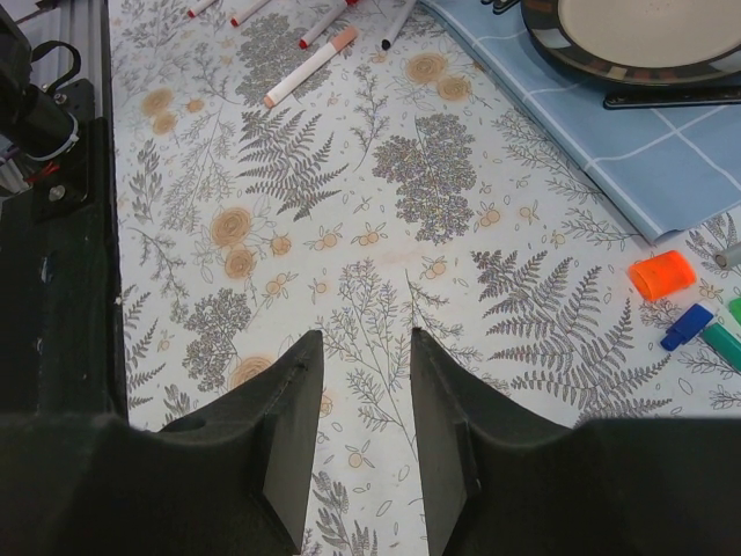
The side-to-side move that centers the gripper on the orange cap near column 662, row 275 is 19.1 centimetres to the right.
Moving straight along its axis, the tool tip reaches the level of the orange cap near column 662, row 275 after 11.2 centimetres.
